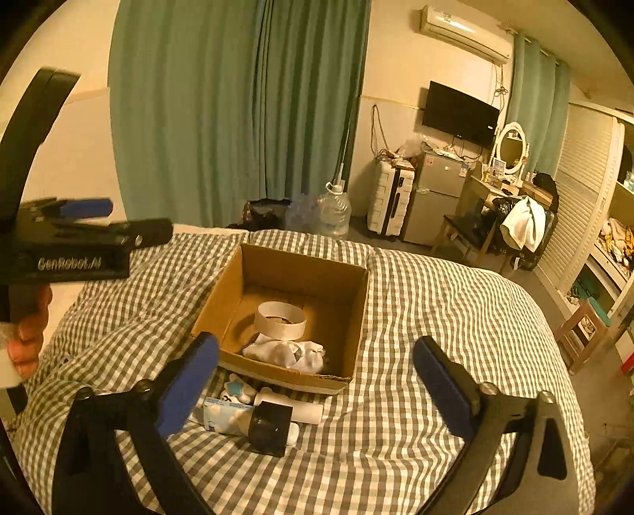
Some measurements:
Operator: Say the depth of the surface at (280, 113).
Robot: Relative to the camera, the surface at (280, 113) sits at a depth of 188.4 centimetres.
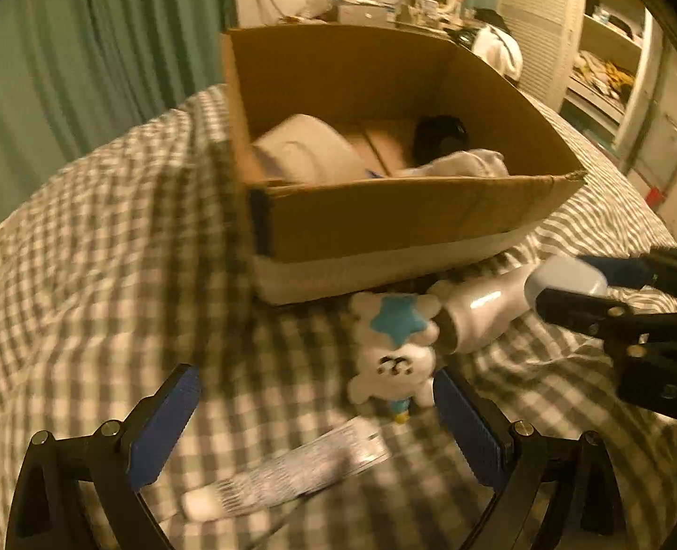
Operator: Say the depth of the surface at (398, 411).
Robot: Relative to the camera, the surface at (398, 411) sits at a depth of 15.4 centimetres.
